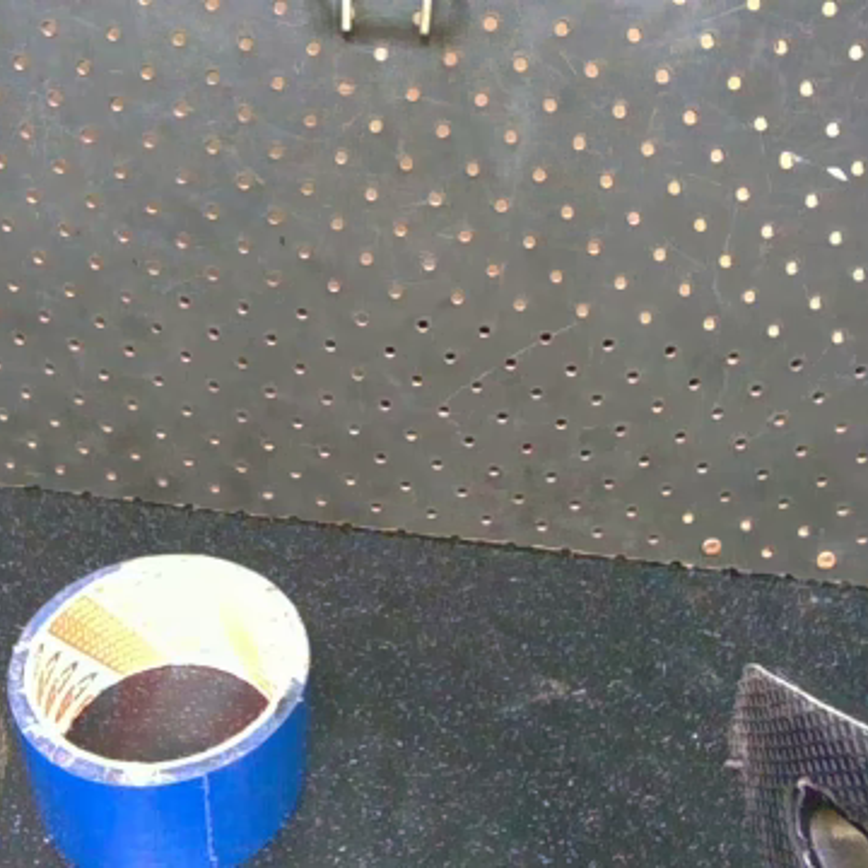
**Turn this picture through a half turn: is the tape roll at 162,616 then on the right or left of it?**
Right.

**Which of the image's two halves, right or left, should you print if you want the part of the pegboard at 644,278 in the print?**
Right.

